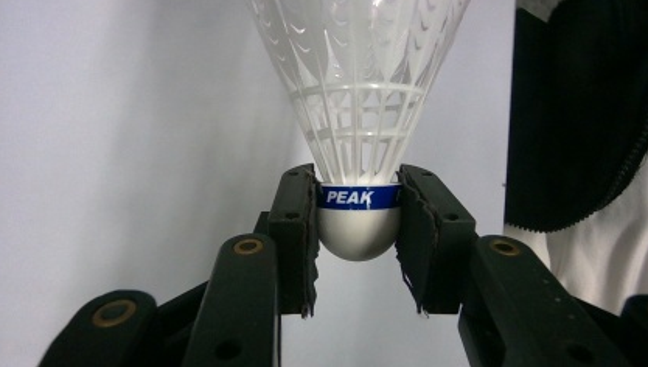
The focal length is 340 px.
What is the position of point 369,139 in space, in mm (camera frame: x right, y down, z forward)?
(11, -11, 85)

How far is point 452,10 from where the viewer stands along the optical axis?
0.074 meters

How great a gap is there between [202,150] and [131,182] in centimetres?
4.5

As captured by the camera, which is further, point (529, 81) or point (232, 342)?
point (529, 81)

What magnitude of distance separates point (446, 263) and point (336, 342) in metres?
0.143

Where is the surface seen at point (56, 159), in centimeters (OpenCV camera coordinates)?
(-15.6, -1.4, 19.5)

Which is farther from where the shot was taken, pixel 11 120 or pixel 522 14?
pixel 522 14

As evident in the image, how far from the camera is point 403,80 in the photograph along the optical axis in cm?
7.8

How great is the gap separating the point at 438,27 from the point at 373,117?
0.024 metres

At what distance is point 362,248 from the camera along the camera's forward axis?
0.307 feet

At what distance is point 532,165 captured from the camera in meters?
0.245

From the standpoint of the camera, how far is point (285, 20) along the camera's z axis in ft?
0.243

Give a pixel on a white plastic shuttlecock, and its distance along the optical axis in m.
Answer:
[361, 97], 0.079 m

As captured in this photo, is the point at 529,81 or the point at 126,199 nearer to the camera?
the point at 126,199

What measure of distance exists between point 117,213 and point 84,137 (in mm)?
51

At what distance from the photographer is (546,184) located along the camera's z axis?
0.238m

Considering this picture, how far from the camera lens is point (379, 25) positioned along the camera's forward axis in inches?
2.82

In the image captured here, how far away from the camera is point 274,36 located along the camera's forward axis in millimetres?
79
